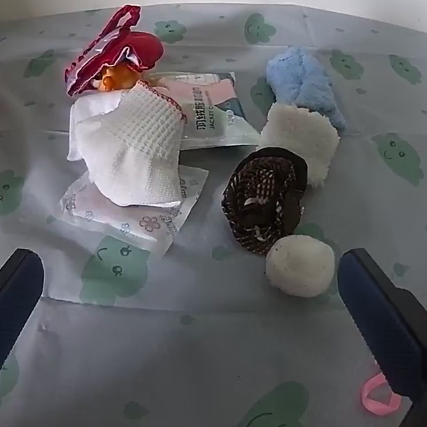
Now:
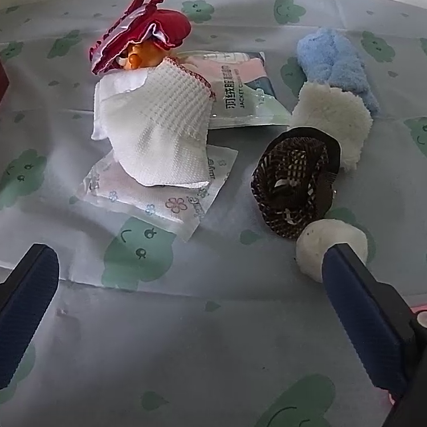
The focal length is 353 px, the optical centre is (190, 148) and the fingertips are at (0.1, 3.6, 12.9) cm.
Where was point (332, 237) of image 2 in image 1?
[301, 252]
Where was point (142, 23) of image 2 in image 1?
[116, 46]
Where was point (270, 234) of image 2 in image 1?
[241, 250]
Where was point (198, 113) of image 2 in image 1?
[169, 135]
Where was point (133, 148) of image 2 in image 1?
[108, 169]
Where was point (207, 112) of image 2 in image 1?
[179, 134]
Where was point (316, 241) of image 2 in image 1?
[284, 256]
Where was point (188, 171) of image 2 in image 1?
[161, 191]
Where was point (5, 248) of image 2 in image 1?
out of view
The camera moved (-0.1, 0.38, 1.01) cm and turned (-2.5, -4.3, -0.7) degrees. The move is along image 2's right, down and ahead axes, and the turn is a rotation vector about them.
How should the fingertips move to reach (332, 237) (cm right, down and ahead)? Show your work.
Same point in image 1: (301, 252)
Lens distortion: too large to triangulate
Depth by eye ≈ 18.4 cm
Right of the camera ≈ 8.1 cm
Down from the camera ≈ 5.0 cm
From the fingertips = (right, down, depth) − fingertips = (8.1, 5.0, 18.4) − (0.1, 3.6, 12.9) = (8.0, 1.4, 5.5) cm
Between the fingers? no
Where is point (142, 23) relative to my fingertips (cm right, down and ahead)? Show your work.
Same point in image 1: (116, 46)
Lens distortion: small
With the camera's turn undone = (116, 46) rotated by (2.5, 4.3, 0.7) degrees = (144, 30)
Parallax in y = 30 − 23 = 7 px, too small to triangulate
Depth by eye ≈ 29.8 cm
Right of the camera ≈ -4.3 cm
Down from the camera ≈ -11.1 cm
From the fingertips = (right, down, depth) − fingertips = (-4.3, -11.1, 29.8) − (0.1, 3.6, 12.9) = (-4.4, -14.7, 16.9) cm
Between the fingers? no
